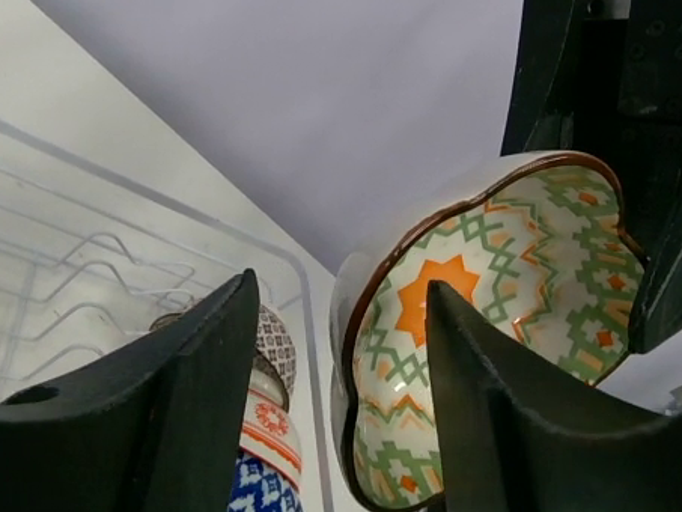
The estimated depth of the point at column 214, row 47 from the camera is 65 cm.
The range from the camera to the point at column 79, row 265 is 49 cm.
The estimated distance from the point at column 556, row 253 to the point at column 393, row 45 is 51 cm.
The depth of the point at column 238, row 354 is 13 cm.
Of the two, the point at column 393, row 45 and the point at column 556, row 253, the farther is the point at column 393, row 45.
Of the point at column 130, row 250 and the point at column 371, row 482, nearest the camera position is the point at column 371, row 482.
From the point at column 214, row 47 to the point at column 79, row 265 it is 30 cm.
